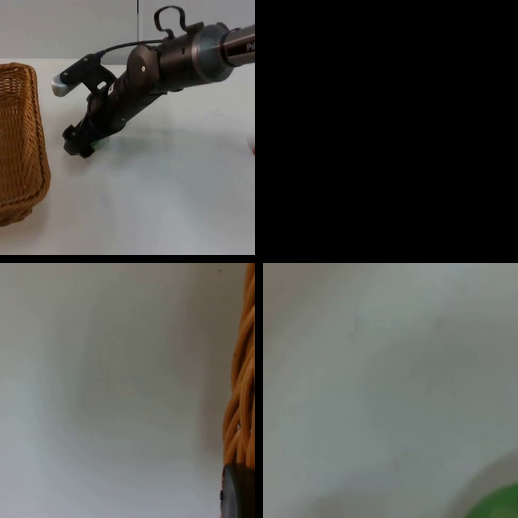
Input: Tell me the distance between the camera and the spot at column 332, row 313. Report lengths in inches.
Output: 6.9 in
Input: depth of the spot at column 266, row 335
Report lengths in inches.
Output: 6.7 in
Input: Work out how far the spot at column 443, row 308 is from the spot at column 332, row 313. Report lengths in inches.
Output: 1.4 in
Input: How far does the camera sit from the spot at column 276, row 375? Report lengths in inches.
Output: 6.5 in
Input: How far does the camera sit from the spot at column 483, row 476? Report lengths in inches.
Output: 6.3 in
Input: What distance separates the spot at column 343, row 299 from the camera? Report lengths in inches.
Output: 6.9 in
